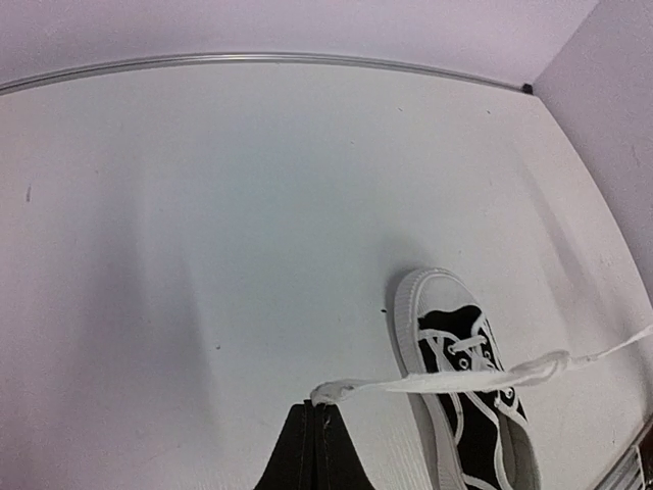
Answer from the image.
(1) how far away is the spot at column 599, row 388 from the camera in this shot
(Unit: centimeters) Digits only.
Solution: 34.3
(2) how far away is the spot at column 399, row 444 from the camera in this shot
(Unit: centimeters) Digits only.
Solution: 26.4
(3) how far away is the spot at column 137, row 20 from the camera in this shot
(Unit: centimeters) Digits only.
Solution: 37.4
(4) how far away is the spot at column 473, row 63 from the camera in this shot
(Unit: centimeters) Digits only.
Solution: 62.6
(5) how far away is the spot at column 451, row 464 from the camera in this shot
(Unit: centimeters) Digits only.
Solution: 21.0
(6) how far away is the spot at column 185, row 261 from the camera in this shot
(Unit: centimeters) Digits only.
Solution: 29.5
